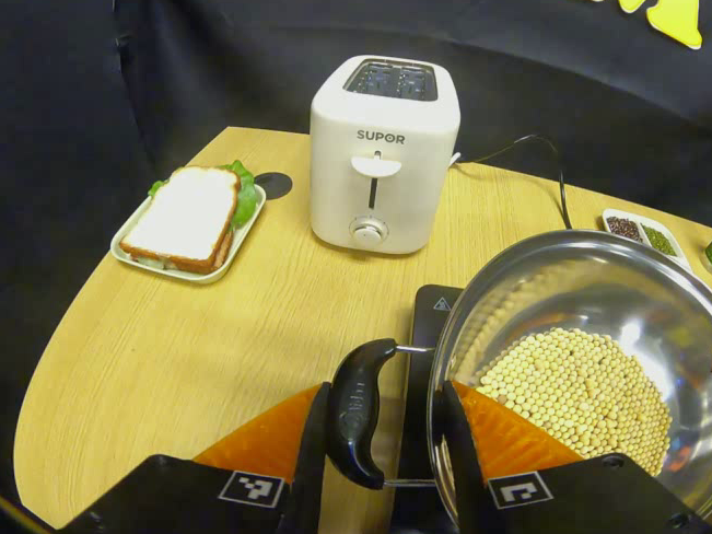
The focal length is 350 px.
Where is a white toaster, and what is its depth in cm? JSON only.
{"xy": [383, 126], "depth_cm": 25.1}
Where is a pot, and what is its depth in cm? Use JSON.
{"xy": [592, 281], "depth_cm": 22.5}
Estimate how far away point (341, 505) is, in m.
0.169
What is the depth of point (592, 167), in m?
0.613
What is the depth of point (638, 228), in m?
0.470
